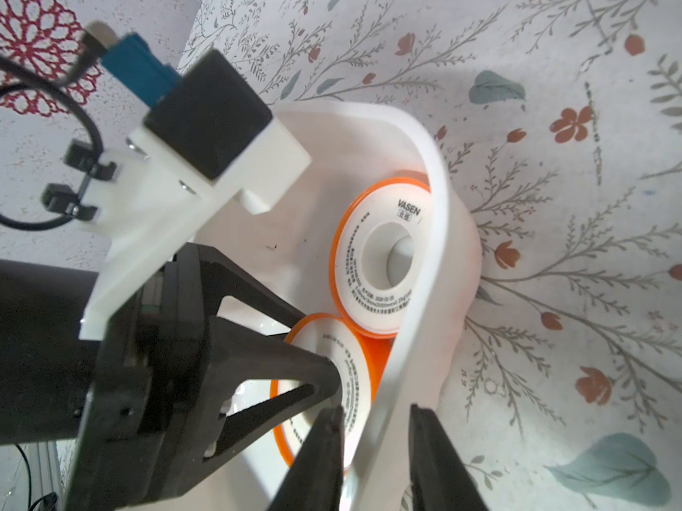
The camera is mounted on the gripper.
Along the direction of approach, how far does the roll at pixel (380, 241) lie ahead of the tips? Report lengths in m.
Roughly 0.092 meters.
